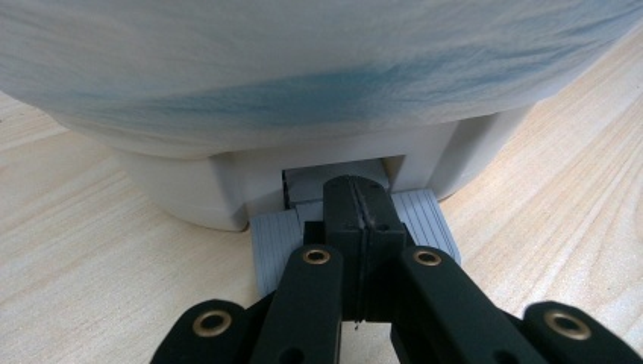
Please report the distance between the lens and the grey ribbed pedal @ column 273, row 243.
9 centimetres.
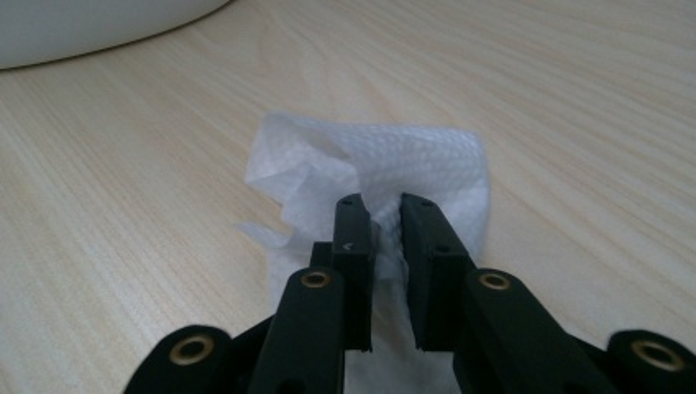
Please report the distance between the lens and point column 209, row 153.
13 centimetres.
